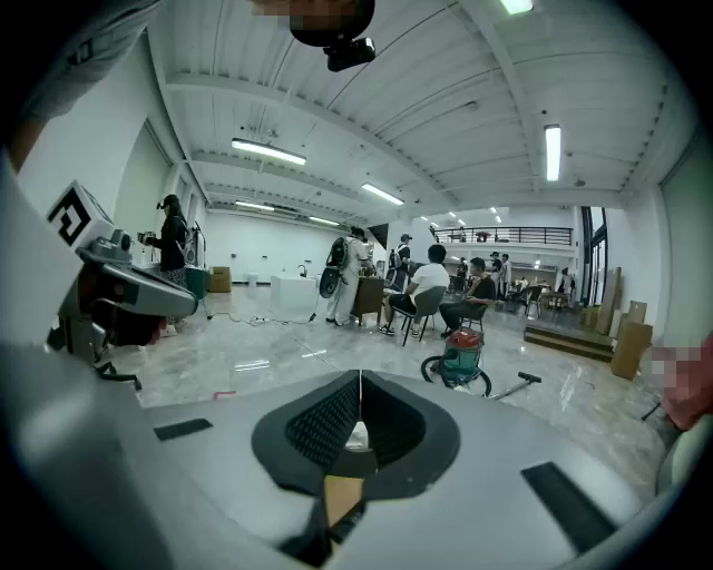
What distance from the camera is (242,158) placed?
2.40m

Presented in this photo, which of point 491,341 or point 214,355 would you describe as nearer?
point 214,355

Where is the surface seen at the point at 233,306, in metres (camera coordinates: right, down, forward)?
(-2.370, 0.383, 2.734)

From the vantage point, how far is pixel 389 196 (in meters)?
3.37

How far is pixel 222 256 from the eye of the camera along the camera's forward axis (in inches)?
185.82

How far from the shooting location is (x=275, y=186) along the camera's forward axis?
148.96 inches

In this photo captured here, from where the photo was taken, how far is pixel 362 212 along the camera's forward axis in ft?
17.58

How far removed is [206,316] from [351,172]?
12.114ft

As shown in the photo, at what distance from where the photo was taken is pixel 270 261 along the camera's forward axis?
5.59 m

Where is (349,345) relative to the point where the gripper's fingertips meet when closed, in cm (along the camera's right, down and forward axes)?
(-10.6, 62.7, 175.9)

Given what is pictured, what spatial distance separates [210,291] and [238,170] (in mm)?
3046

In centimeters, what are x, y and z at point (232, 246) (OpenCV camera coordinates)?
(-429.5, -135.2, 483.6)

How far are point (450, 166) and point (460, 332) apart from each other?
2.82 meters

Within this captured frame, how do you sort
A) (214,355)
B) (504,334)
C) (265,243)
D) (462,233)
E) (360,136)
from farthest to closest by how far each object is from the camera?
1. (265,243)
2. (462,233)
3. (504,334)
4. (360,136)
5. (214,355)

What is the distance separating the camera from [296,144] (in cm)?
219.5

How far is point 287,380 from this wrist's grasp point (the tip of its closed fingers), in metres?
1.34

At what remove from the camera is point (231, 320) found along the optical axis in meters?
2.09

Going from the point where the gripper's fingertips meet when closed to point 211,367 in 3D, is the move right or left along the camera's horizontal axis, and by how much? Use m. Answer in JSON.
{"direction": "left", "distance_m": 1.202}

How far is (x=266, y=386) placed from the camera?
101.1cm

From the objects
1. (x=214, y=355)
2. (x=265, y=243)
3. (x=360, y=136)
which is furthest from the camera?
(x=265, y=243)

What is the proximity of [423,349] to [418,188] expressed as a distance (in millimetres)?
3393

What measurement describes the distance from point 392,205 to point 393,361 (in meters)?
4.30

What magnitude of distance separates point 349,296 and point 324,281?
425 millimetres

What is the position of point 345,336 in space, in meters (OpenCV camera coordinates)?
(-0.170, 0.646, 2.102)

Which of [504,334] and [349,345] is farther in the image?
[504,334]

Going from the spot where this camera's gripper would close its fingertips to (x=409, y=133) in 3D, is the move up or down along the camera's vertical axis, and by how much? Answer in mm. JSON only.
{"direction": "up", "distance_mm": 2210}

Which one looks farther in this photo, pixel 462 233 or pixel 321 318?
pixel 462 233
